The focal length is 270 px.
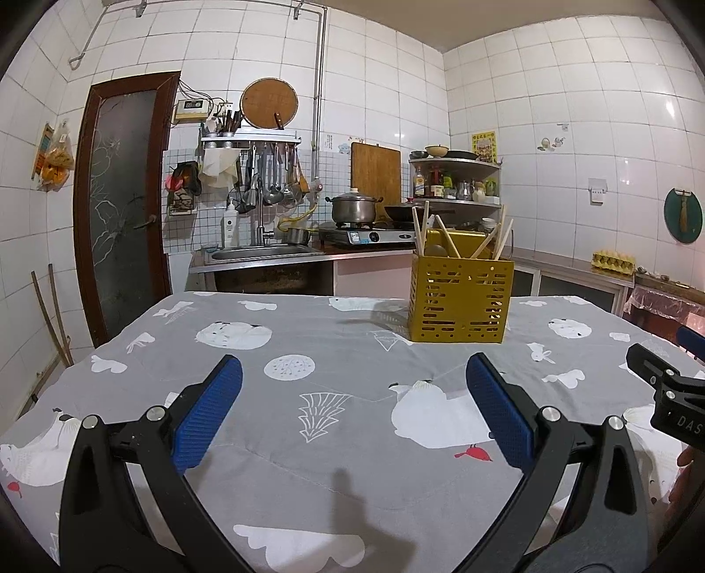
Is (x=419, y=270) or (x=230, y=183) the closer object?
(x=419, y=270)

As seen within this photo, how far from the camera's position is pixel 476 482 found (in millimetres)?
147

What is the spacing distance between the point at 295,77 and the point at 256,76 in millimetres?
273

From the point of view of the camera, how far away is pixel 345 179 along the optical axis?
177.0 centimetres

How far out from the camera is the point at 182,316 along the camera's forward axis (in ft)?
1.394

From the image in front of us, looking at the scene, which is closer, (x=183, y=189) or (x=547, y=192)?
(x=183, y=189)

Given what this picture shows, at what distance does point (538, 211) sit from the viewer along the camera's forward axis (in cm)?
163.0

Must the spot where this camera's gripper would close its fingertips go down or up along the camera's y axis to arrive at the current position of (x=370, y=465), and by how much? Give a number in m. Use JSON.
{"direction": "down", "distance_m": 0.108}

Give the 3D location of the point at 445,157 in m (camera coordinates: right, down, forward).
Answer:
(0.710, -0.948, 1.853)

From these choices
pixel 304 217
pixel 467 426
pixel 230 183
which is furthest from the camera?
pixel 304 217

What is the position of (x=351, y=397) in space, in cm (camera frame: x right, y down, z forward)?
(-0.1, 12.1, 26.6)

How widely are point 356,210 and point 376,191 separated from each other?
55.5 cm

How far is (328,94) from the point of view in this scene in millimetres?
1559

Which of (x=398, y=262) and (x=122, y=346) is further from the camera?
(x=398, y=262)

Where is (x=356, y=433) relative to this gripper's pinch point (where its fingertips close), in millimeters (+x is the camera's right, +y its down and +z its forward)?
(4, 99, 83)

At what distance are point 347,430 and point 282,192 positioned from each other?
1.492 metres

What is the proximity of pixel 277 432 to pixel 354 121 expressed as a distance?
1969mm

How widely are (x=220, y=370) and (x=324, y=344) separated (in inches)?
11.53

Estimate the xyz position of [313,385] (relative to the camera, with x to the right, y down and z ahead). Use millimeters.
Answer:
(-43, 115, 285)

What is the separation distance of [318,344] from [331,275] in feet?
2.842

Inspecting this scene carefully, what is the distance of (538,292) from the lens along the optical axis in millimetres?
1229

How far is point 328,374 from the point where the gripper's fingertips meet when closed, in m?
0.194

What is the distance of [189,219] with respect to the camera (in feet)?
4.361

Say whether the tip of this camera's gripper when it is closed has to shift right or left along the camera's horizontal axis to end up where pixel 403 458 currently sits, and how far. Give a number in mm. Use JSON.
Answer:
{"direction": "right", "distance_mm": 41}

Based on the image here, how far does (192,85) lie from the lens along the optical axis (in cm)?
110.1

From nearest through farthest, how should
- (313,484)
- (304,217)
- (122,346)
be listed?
(313,484)
(122,346)
(304,217)

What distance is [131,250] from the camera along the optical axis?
1.191 metres
